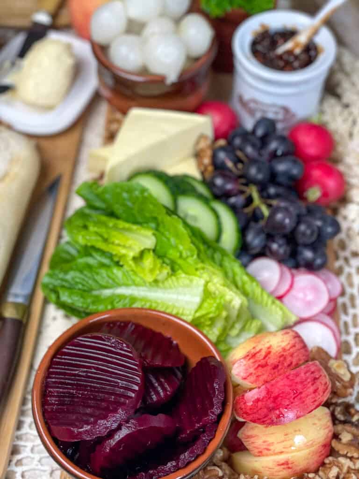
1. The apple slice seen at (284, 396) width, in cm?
That'd be about 2.8 cm.
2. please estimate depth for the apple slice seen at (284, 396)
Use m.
The depth is 0.496 m.
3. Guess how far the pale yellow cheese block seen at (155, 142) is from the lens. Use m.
0.644 m, roughly.
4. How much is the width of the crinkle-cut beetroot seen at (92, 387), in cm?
About 5.6 cm.
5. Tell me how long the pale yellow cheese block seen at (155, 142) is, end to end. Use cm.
It measures roughly 10.2 cm.
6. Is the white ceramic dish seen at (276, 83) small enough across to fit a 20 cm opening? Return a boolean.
True
